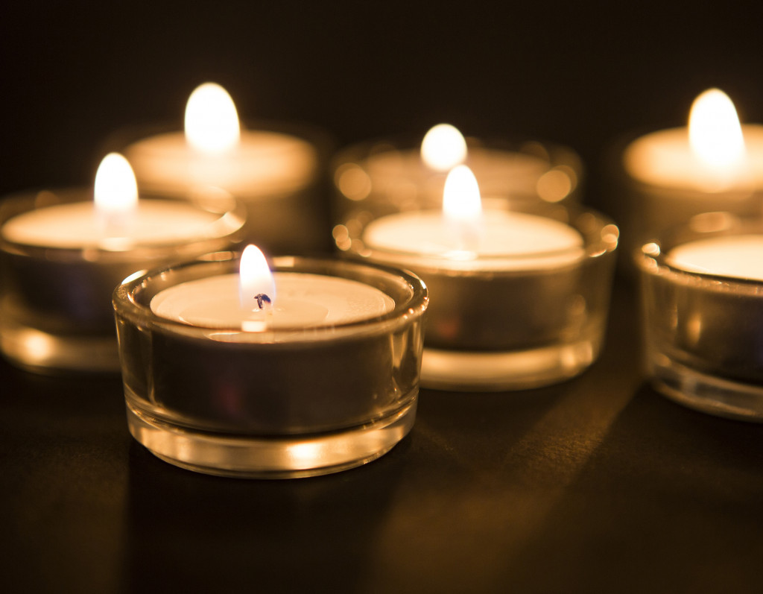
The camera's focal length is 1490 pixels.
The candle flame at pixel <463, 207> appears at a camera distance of two hundred ninety-two millimetres.
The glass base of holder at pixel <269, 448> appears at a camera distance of two hundred twenty-five millimetres.
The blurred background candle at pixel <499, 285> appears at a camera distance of two hundred fifty-nine millimetres.
